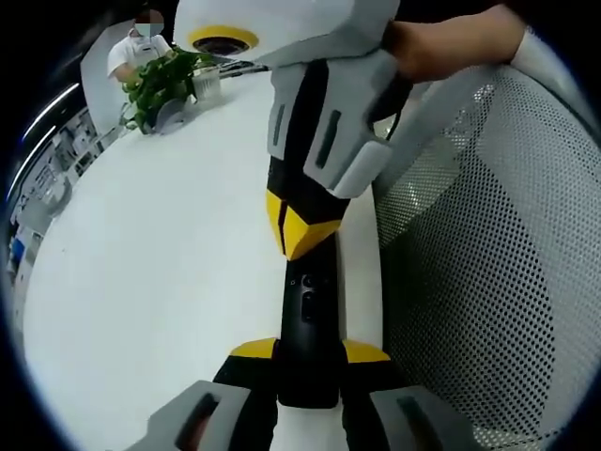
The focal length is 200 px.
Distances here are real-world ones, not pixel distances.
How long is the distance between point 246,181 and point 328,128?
6.59 inches

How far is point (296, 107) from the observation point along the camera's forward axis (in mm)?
90

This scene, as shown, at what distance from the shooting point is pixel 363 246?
16.7 centimetres

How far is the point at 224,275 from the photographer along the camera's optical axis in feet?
0.496

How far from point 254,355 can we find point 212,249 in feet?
0.374

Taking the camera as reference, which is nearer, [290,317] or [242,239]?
[290,317]

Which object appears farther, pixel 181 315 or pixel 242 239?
pixel 242 239

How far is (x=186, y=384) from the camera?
0.097 m

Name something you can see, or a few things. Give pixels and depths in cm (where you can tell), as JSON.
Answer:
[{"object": "black remote control", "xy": [307, 324], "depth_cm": 11.4}, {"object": "potted green plant", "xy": [164, 83]}, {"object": "seated person", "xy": [136, 47]}, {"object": "white desk", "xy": [169, 263], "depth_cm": 15.6}]

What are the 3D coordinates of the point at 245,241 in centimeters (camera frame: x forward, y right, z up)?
(17.0, -5.8, -0.1)

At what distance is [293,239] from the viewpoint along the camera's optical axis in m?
0.117

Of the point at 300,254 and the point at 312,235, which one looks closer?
the point at 312,235

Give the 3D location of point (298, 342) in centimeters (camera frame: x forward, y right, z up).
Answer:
(10.5, -0.7, -5.9)

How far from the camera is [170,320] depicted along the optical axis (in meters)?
0.125

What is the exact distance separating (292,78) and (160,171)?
0.991ft

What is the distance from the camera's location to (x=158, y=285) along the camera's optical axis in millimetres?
142

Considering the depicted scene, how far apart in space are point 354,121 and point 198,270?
0.530ft

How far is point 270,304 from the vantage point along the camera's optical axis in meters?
0.139
